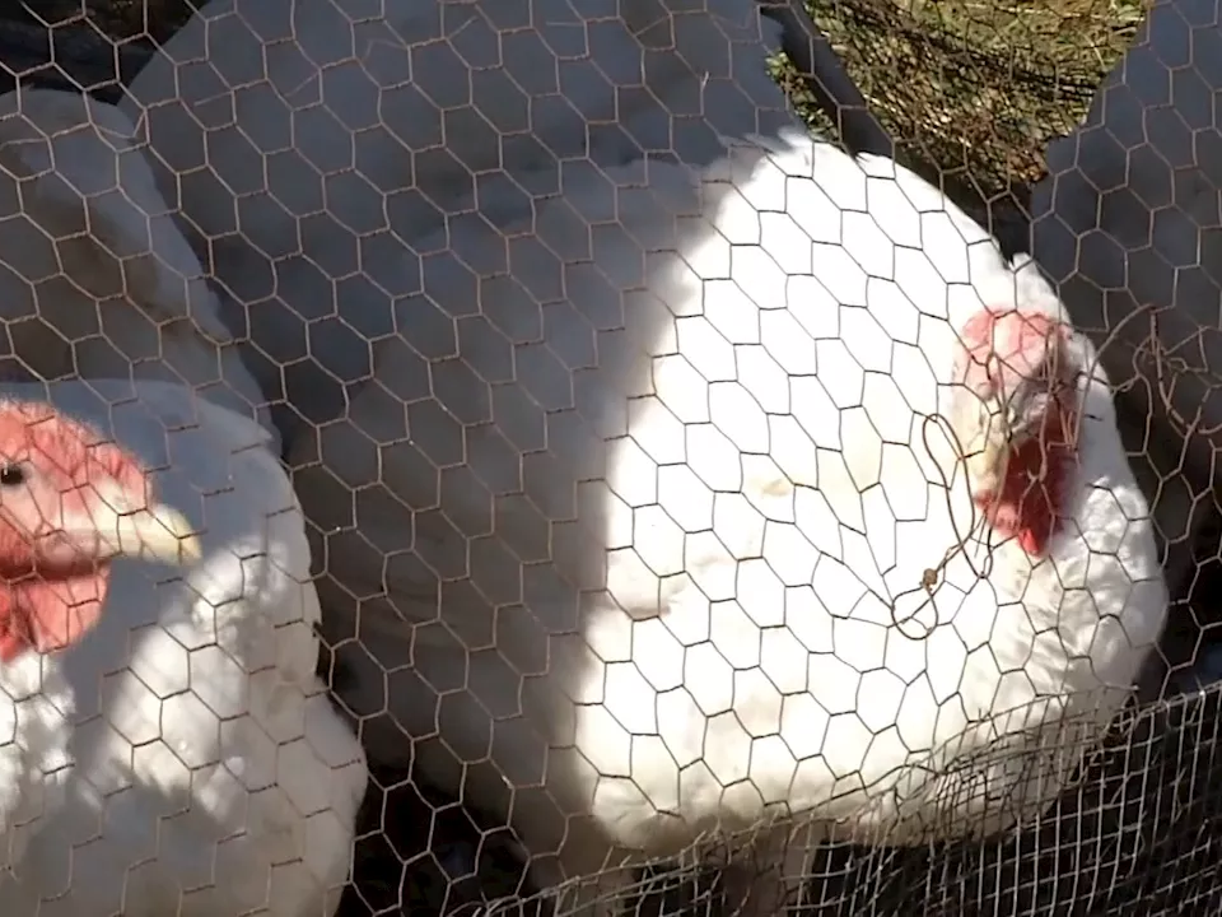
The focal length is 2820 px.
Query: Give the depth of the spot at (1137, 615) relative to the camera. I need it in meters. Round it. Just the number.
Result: 1.5
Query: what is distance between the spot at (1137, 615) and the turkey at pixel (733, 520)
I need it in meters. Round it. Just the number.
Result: 0.2
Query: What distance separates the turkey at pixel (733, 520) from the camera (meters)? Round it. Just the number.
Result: 1.4
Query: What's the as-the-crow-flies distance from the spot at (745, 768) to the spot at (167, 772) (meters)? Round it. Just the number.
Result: 0.3
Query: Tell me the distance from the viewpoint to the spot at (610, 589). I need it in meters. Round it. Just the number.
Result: 1.5
